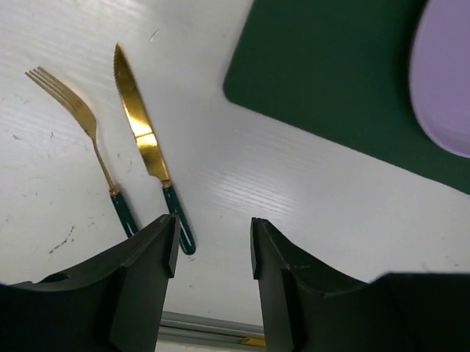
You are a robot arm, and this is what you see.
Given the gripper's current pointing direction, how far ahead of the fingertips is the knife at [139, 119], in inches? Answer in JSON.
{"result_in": 4.5}
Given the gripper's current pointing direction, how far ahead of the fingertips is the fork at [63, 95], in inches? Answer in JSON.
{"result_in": 4.3}
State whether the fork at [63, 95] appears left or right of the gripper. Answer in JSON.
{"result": "left"}
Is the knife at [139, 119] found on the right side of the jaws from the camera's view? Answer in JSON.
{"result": false}
